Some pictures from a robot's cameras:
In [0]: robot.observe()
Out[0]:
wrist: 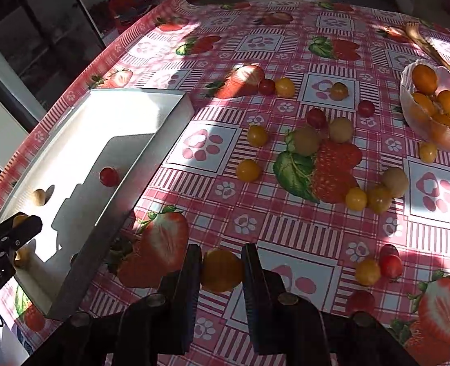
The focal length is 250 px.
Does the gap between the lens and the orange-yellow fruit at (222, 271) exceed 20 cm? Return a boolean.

false

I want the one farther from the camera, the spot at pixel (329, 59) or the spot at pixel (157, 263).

The spot at pixel (329, 59) is more distant.

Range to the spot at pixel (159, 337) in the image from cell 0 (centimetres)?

I'd say 6.1 cm.

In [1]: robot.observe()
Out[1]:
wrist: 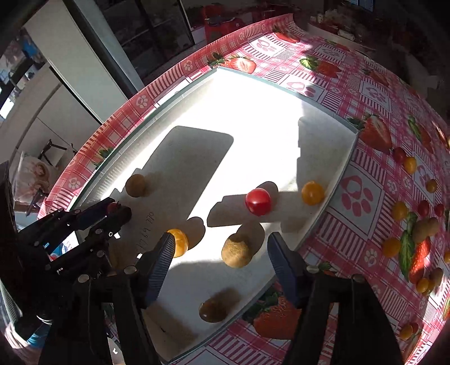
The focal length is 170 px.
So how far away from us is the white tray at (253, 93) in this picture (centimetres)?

Its depth is about 19.6 cm.

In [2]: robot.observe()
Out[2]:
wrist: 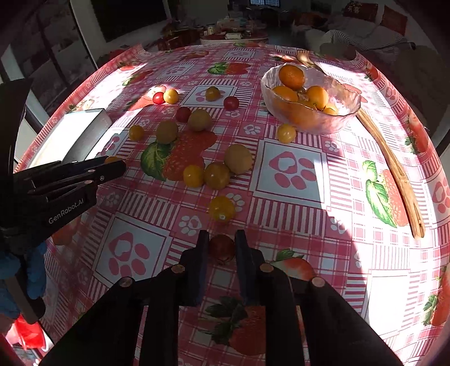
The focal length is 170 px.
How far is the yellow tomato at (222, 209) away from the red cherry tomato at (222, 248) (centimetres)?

About 3.1 cm apart.

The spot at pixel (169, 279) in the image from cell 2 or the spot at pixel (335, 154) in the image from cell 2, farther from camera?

Probably the spot at pixel (335, 154) in the image from cell 2.

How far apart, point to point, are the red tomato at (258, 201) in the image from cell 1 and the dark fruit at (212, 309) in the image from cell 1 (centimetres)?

Roughly 9.5 cm in a straight line.

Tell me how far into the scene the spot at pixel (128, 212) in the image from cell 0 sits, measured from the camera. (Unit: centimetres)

I'd say 24.2 cm.

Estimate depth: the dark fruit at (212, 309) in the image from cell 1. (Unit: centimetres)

It's 11.3 cm away.

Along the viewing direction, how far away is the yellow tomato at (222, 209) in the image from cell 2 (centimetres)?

It's 13.1 cm away.

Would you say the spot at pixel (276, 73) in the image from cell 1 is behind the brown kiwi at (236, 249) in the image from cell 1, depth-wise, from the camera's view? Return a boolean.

true

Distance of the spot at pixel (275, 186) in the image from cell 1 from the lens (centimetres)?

Approximately 15.9 cm.

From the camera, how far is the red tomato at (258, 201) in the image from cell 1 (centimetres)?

13.8 cm.

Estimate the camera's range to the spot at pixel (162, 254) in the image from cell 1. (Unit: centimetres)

About 9.3 cm.

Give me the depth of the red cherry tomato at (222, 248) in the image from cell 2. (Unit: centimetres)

Estimated at 11.3 cm.

